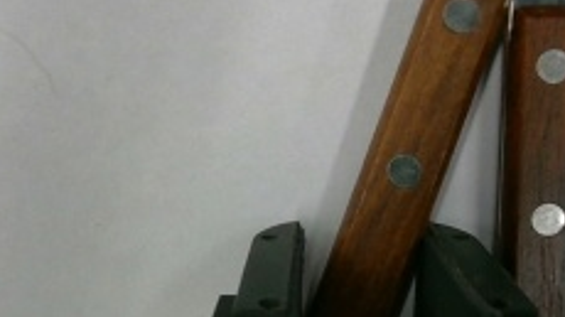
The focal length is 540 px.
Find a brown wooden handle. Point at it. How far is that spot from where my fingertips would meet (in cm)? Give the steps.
Where the fingertips would meet: at (361, 264), depth ≈ 11.4 cm
Brown wooden handle: at (362, 288), depth ≈ 9.3 cm
Ahead = object depth - fingertip depth = 9.3 - 11.4 = -2.1 cm
Right of the fingertips ≈ -0.2 cm
Down from the fingertips ≈ 0.3 cm
Straight-line distance = sqrt(ahead^2 + right^2 + down^2) = sqrt((-2.1)^2 + (-0.2)^2 + 0.3^2) = 2.1 cm
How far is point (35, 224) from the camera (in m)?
0.112
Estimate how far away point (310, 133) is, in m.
0.105
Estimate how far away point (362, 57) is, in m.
0.103
